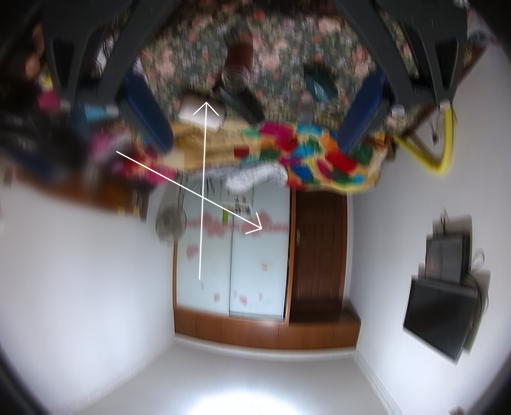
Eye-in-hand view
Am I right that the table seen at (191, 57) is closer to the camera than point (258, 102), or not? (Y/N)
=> Y
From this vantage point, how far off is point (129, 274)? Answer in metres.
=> 1.51 m
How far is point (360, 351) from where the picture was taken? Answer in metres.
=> 1.74 m
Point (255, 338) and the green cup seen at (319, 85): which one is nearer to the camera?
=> the green cup seen at (319, 85)
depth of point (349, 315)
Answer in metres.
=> 2.26 m
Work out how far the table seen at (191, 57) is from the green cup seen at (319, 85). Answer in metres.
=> 0.32 m
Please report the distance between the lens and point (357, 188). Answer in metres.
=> 1.10 m
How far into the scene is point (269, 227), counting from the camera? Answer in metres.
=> 2.38 m
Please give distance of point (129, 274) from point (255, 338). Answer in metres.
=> 1.70 m
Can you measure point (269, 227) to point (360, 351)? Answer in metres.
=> 2.08 m
